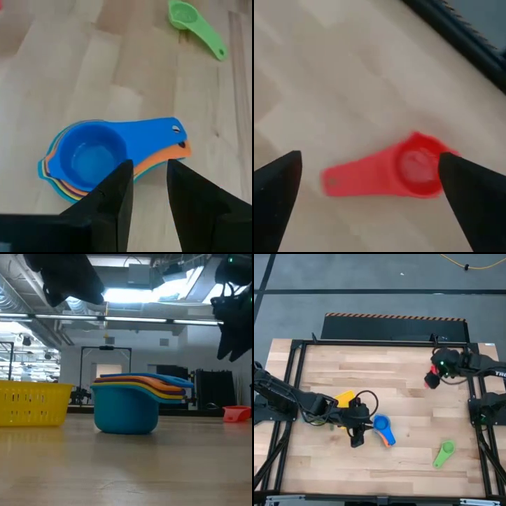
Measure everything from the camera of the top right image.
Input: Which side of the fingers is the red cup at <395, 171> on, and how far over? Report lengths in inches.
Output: 1.4 inches right.
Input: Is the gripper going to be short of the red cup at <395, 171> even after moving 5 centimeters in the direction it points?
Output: Yes.
